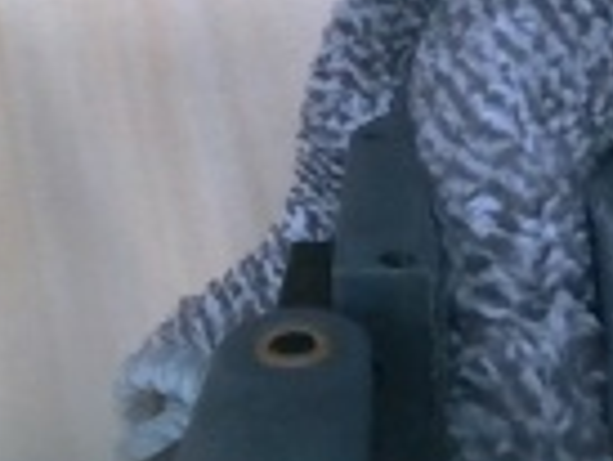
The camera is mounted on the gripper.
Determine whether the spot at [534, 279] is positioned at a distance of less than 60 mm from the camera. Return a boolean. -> False
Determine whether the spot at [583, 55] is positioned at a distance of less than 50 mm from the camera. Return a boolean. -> False
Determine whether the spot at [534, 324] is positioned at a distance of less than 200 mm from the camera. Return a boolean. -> True
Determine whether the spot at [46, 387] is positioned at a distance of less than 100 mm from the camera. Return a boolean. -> False
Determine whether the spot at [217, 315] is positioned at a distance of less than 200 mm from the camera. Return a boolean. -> True
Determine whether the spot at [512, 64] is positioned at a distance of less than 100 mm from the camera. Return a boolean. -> True
